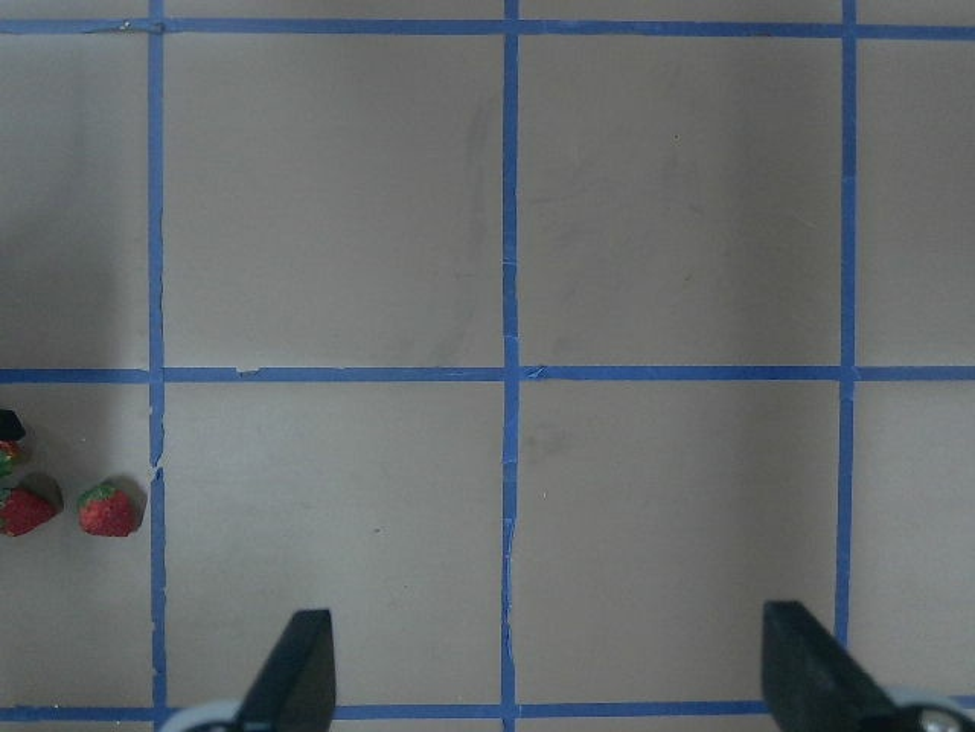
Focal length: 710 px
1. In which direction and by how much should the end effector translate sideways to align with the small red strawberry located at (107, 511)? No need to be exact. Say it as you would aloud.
Twenty-seven centimetres left.
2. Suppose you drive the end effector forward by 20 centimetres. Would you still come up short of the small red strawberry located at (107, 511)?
Yes.
